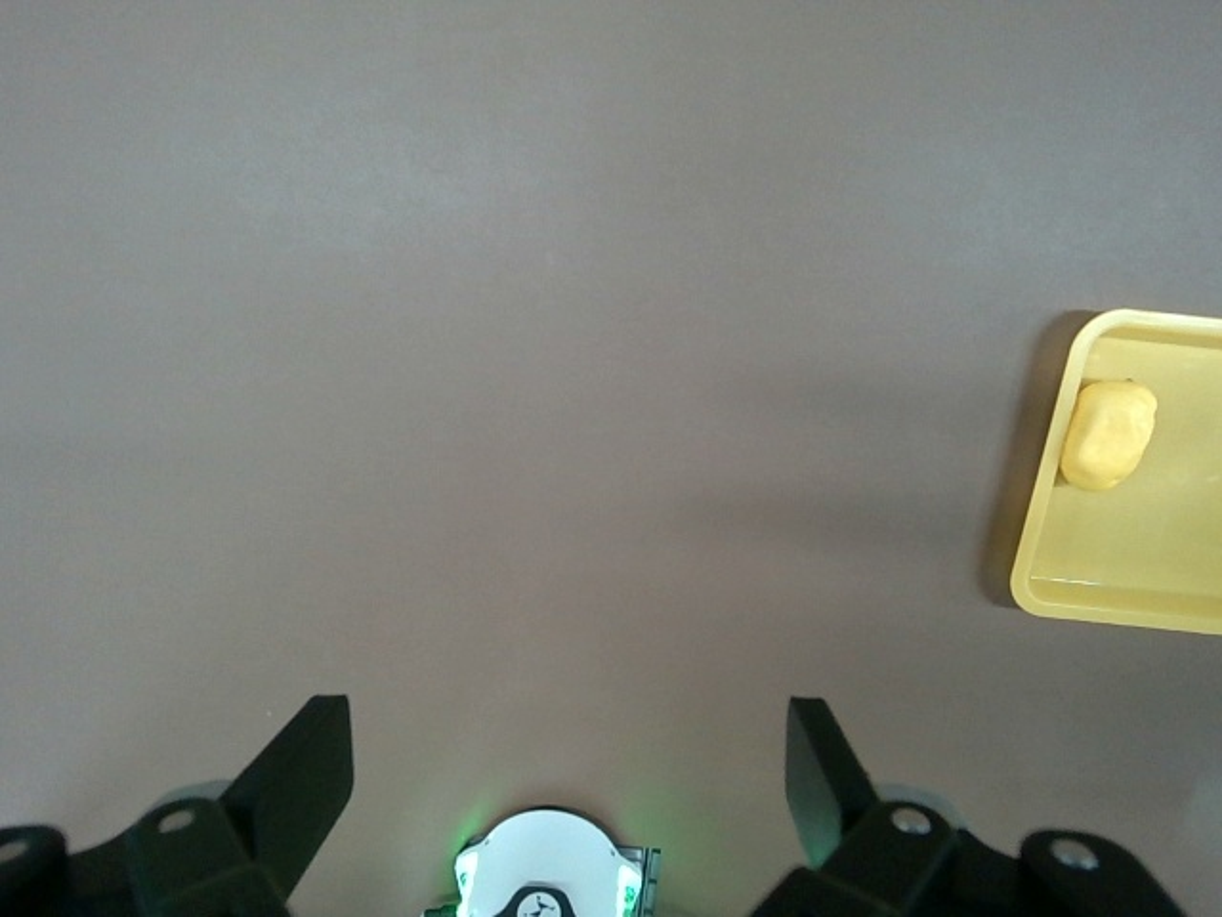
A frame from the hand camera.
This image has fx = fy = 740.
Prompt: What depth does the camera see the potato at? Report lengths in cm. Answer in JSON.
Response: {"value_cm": 58.1}

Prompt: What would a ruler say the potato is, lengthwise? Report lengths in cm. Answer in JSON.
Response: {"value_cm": 8.9}

